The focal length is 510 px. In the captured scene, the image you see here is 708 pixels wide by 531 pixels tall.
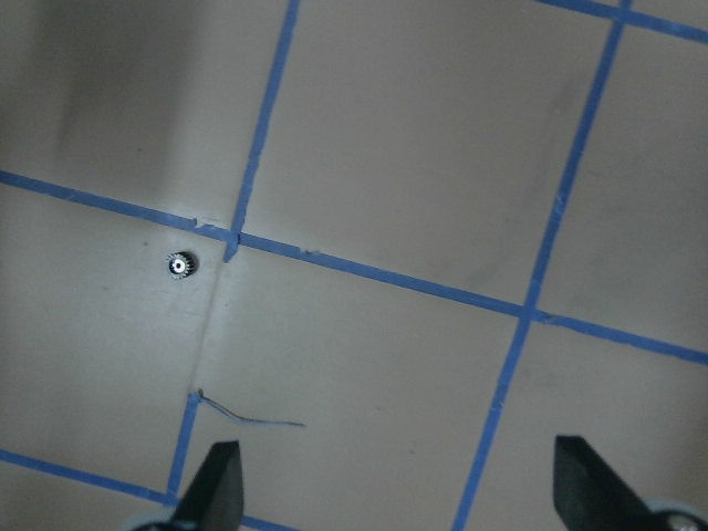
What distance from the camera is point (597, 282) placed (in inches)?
16.19

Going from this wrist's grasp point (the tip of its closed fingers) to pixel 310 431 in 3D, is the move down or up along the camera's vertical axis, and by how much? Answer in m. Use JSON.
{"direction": "down", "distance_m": 0.084}

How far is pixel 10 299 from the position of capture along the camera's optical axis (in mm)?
437

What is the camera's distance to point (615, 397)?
0.421 metres

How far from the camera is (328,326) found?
426 mm

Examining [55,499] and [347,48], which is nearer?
[347,48]

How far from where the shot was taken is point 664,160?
0.398m

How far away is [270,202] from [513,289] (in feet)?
0.684

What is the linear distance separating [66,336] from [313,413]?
0.220 m

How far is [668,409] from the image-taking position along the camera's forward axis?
1.378 feet

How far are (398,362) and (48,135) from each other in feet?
1.125

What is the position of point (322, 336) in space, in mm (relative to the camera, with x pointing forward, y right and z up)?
(427, -28, -59)

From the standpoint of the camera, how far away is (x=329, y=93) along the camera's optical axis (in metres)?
0.405

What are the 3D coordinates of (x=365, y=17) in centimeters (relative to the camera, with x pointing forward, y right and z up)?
(39.7, 0.7, 19.2)

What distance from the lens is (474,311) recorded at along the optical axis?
1.373ft

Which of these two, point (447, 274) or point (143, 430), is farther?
point (143, 430)

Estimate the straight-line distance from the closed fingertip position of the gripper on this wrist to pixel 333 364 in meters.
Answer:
0.272

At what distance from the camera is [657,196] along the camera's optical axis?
1.318ft

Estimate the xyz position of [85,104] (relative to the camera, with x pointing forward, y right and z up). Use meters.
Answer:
(0.415, -0.219, 0.130)

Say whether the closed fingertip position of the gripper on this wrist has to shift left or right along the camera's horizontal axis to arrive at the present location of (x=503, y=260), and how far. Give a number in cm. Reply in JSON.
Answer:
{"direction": "right", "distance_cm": 10.7}

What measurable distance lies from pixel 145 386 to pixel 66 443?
0.090m

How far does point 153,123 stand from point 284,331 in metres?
0.199

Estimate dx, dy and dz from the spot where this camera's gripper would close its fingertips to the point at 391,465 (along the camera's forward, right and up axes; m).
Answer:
(0.276, 0.018, -0.112)

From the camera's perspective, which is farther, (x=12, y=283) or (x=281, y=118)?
(x=12, y=283)

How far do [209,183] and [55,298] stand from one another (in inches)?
6.53
